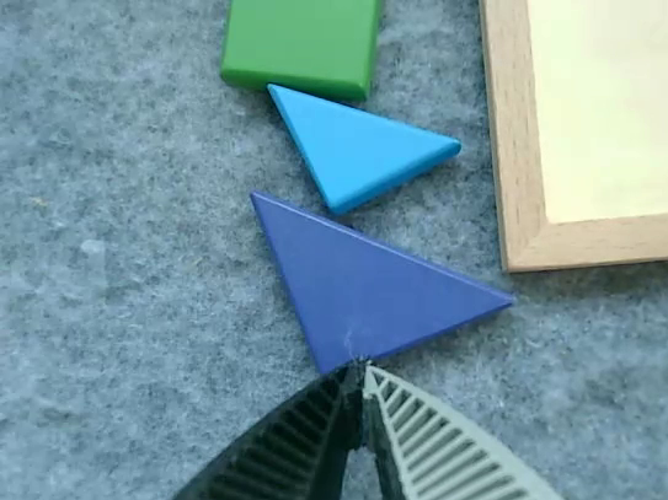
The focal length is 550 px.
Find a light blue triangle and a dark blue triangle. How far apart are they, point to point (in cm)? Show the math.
Light blue triangle: pixel (358, 152), depth: about 12.7 cm
Dark blue triangle: pixel (363, 289), depth: about 12.4 cm
Difference in the image plane: about 3.1 cm
Depth difference = 12.7 - 12.4 = 0.3 cm
Total distance = sqrt(difference in the image plane^2 + depth difference^2) = sqrt(3.1^2 + 0.3^2) = 3.1 cm
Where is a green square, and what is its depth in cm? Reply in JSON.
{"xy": [302, 42], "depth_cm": 12.9}
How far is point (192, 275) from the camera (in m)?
0.14
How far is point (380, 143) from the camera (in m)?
0.13
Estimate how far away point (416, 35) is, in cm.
13.6
